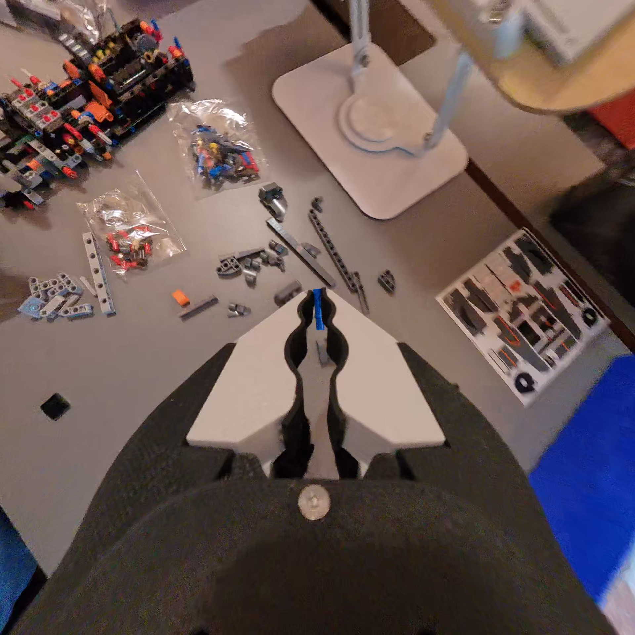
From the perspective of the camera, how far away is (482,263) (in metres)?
0.32

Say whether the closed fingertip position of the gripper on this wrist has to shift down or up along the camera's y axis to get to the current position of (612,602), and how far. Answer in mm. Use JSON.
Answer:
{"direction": "down", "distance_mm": 225}

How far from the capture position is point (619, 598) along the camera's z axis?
0.19 m

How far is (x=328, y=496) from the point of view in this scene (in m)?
0.05

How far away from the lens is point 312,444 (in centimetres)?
25.9

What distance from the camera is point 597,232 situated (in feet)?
1.01

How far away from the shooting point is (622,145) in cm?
138.6

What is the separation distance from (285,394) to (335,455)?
8.57 inches

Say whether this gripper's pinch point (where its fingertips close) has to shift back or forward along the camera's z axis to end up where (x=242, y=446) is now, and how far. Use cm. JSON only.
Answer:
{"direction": "back", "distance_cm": 9.0}

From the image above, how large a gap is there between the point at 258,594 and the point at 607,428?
35.7 cm

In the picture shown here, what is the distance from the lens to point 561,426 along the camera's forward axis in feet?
0.95

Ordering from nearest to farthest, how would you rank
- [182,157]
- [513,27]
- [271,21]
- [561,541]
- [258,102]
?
[513,27]
[561,541]
[182,157]
[258,102]
[271,21]

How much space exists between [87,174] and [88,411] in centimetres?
24.6

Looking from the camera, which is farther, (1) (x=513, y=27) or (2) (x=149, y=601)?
(1) (x=513, y=27)

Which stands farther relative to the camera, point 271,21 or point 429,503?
point 271,21

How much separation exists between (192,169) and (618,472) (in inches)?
19.10

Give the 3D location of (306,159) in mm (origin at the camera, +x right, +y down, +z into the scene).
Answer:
(-13, -188, 318)

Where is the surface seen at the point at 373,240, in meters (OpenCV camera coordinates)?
(0.064, -0.089, 0.308)

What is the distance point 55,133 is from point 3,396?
0.25 metres

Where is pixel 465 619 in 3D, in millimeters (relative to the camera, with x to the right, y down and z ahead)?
(21, 42, 37)

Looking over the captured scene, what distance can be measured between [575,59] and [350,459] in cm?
32.3

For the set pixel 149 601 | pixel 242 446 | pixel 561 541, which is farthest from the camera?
pixel 561 541

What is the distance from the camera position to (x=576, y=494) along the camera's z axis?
0.22 meters

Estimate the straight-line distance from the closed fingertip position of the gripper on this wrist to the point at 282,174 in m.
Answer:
0.22

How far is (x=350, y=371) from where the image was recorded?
3.27 inches

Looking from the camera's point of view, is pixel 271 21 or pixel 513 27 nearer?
pixel 513 27

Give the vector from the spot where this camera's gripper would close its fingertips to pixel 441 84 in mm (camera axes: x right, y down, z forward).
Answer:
(168, -301, 209)
